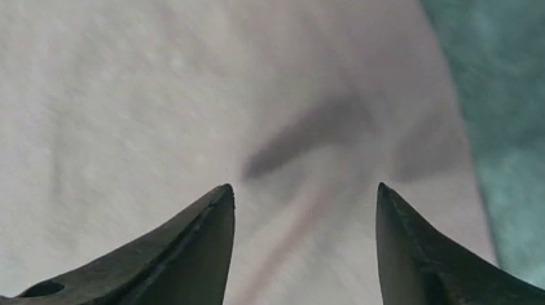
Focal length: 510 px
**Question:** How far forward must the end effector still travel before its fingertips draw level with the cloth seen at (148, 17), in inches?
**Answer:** 1.5 in

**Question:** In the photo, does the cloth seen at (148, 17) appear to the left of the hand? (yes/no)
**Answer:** yes

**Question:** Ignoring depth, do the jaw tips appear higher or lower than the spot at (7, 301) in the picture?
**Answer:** higher

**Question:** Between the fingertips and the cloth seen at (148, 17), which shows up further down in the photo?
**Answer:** the fingertips

